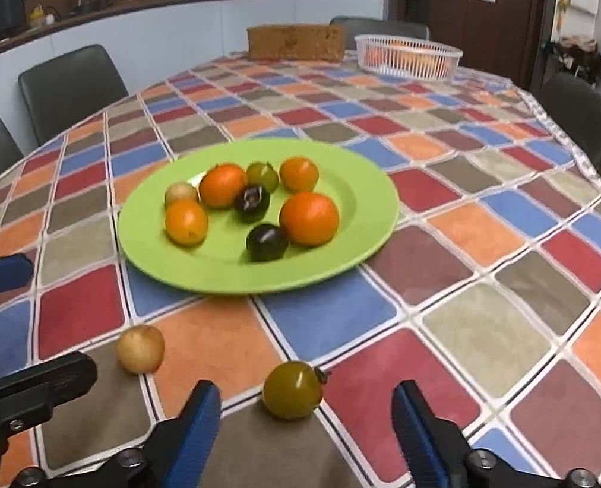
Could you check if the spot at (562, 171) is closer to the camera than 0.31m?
No

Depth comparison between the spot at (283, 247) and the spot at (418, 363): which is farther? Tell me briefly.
the spot at (283, 247)

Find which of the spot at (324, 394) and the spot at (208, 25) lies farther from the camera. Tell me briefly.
The spot at (208, 25) lies farther out.

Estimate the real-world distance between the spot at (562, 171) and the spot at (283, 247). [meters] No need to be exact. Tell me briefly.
approx 0.41m

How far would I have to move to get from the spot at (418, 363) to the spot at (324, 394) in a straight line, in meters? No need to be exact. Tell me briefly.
It's about 0.05m.

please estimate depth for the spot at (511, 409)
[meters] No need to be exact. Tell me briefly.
0.15m.

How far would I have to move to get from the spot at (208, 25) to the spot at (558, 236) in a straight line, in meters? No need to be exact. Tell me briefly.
Just about 1.97m.

